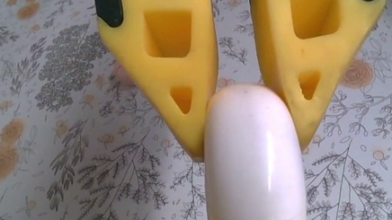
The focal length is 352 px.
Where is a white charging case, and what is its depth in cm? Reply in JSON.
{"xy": [256, 192], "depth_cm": 6.3}
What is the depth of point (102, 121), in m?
0.397
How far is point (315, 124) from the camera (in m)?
0.078
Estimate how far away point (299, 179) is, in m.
0.066
